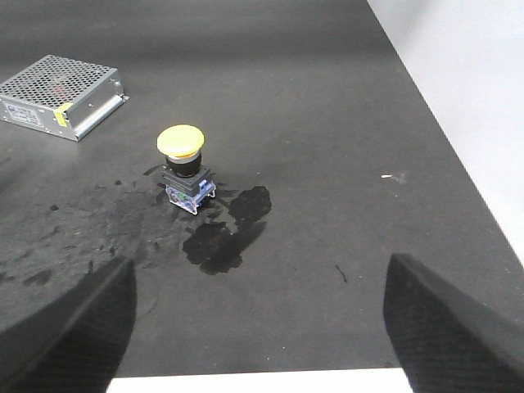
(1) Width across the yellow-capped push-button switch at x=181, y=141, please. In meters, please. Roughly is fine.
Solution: Approx. 0.04 m
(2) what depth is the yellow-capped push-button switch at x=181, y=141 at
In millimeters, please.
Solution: Approx. 334 mm
